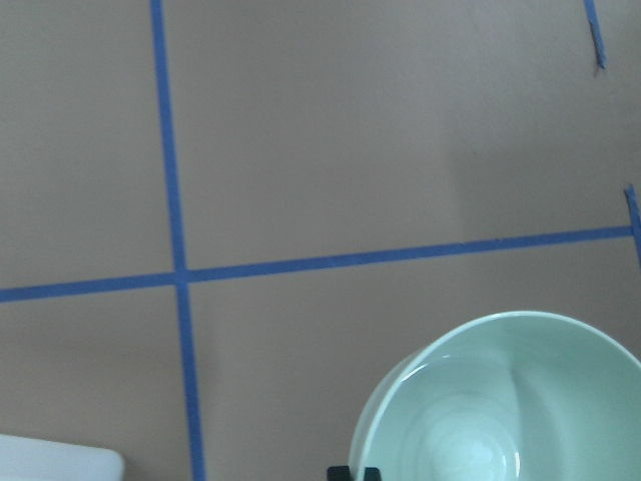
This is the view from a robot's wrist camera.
Point to the bowl.
Answer: <501, 401>
